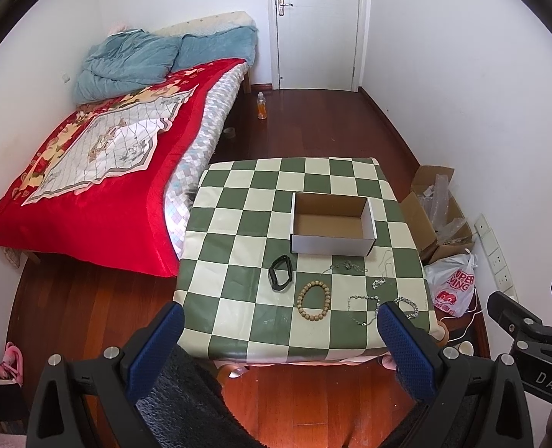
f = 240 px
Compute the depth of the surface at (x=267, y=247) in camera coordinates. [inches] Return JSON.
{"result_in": 21.0}
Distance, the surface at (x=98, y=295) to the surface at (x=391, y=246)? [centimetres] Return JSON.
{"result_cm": 127.9}
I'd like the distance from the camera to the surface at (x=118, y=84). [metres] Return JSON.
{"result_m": 1.343}
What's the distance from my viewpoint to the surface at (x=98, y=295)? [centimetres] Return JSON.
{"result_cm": 90.1}
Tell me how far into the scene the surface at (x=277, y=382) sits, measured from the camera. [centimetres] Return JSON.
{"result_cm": 68.8}
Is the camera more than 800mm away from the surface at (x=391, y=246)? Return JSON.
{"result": false}
